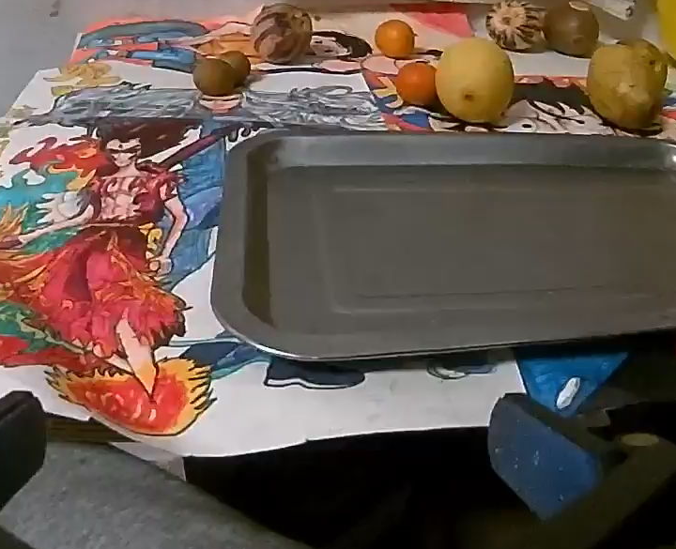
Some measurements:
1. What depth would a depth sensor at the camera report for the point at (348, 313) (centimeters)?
27.4 centimeters
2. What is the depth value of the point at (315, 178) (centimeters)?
37.2 centimeters
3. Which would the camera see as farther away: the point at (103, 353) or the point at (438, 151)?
the point at (438, 151)
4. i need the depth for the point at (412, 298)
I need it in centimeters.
28.6 centimeters
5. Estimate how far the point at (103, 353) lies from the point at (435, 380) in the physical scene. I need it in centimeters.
12.3 centimeters
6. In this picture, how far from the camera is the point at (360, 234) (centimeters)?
32.7 centimeters
